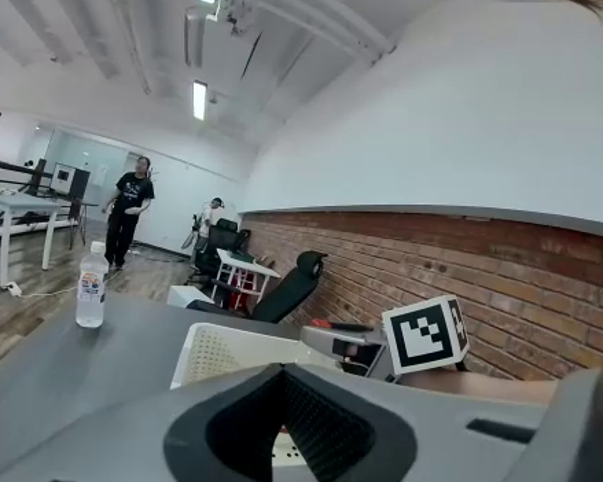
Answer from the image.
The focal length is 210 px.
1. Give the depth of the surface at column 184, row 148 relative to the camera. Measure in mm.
Roughly 4135 mm from the viewpoint.
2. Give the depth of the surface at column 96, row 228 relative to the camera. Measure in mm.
Roughly 3513 mm from the viewpoint.
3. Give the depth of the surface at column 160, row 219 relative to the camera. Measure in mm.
Roughly 4054 mm from the viewpoint.
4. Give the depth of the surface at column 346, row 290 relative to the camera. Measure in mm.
Roughly 1262 mm from the viewpoint.
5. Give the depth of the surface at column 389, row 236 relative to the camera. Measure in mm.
Roughly 1126 mm from the viewpoint.
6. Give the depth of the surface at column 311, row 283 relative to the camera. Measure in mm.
Roughly 1174 mm from the viewpoint.
